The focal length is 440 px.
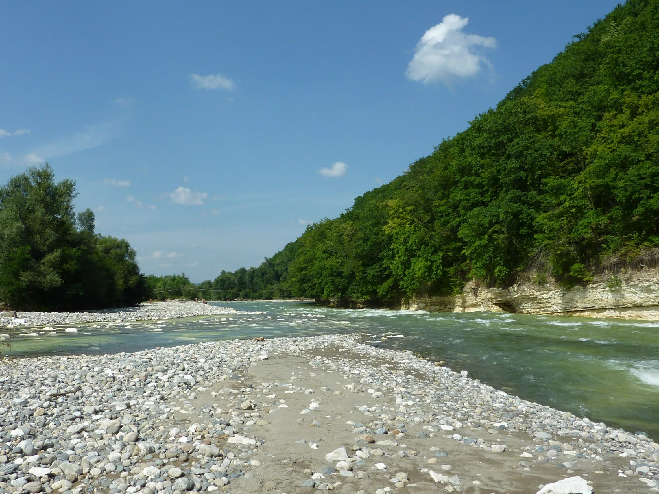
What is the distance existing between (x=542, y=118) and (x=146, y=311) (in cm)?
4398

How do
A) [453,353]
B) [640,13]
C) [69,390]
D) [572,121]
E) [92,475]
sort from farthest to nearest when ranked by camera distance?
[640,13] → [572,121] → [453,353] → [69,390] → [92,475]

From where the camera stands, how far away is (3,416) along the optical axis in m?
6.49

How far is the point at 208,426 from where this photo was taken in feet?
21.7

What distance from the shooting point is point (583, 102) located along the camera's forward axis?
118 ft

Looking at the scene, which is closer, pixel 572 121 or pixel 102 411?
pixel 102 411

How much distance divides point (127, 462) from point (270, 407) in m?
2.97

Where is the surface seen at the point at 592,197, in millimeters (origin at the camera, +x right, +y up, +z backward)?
(17133, 3266, -30061)

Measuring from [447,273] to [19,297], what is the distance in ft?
137

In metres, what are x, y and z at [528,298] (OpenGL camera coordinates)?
(14.88, -3.81, -34.52)

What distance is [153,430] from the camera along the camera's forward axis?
6351 mm

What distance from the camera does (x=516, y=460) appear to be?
584 cm

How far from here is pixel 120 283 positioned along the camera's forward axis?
67.5 m

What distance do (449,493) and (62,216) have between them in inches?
2165

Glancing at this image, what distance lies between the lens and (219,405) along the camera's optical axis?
7.85 m

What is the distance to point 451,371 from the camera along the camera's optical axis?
1277 cm

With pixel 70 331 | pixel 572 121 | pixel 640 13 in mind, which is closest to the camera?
pixel 70 331

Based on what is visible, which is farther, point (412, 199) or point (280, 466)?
point (412, 199)

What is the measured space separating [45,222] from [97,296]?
13.2m

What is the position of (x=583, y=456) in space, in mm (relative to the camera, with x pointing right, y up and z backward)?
(3330, -2750, -6161)

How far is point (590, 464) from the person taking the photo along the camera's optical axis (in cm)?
587

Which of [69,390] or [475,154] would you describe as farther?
[475,154]

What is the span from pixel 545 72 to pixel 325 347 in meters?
58.6
